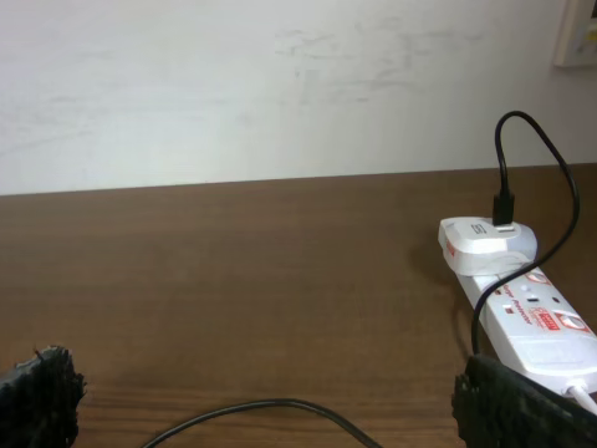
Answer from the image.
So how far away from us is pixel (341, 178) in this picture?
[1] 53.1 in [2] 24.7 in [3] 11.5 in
2
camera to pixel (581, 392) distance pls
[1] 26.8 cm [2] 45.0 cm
1
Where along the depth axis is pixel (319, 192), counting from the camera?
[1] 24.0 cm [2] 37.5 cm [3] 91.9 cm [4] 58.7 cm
4
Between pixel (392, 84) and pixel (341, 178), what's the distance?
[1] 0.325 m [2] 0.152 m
2
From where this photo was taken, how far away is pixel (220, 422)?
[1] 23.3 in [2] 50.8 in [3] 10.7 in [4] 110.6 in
3
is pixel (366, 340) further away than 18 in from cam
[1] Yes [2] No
2
